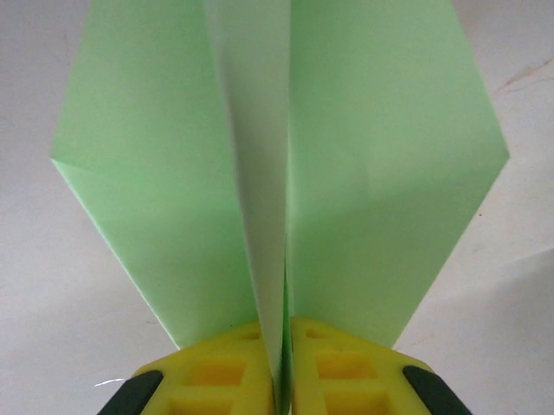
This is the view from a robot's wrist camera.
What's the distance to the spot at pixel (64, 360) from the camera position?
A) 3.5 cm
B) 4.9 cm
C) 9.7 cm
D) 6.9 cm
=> C
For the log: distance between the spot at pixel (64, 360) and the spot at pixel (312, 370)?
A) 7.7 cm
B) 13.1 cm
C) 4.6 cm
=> A
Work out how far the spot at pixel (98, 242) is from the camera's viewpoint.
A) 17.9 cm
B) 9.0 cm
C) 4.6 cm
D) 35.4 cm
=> B
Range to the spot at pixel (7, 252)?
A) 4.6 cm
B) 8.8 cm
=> B
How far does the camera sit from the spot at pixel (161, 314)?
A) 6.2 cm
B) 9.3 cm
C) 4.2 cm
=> B
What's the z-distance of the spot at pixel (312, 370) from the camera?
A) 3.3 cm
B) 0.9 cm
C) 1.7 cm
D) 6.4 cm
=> D
